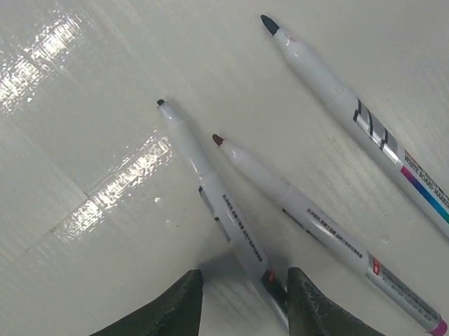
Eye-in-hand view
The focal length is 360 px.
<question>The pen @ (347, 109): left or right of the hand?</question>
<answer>right</answer>
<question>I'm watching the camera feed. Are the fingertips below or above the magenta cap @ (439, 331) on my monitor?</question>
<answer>above</answer>
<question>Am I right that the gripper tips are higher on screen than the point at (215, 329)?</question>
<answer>yes</answer>
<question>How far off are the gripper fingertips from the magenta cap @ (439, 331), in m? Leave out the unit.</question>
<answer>0.097</answer>
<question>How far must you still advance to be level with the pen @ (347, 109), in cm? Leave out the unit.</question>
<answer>2.9</answer>
